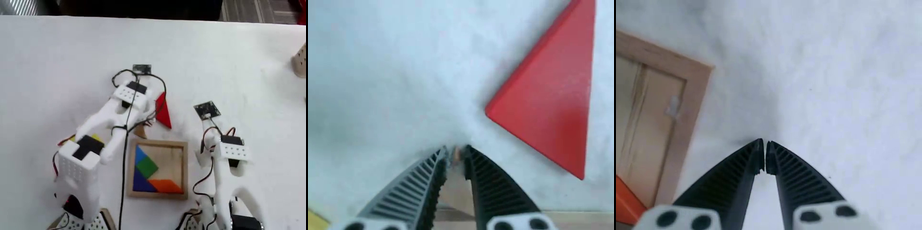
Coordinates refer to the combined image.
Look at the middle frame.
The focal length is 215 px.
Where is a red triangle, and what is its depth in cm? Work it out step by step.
Position in the image: (552, 96)
Endpoints: (504, 83), (590, 90)
Span in the image = sqrt((590 - 504)^2 + (90 - 83)^2) = 86 px
True span ≈ 4.1 cm
Distance from the camera = focal length * true span / span in the image = 215 * 4.1 / 86 = 10.2 cm
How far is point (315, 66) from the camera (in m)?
0.105
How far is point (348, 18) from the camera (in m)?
0.097
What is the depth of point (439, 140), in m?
0.121
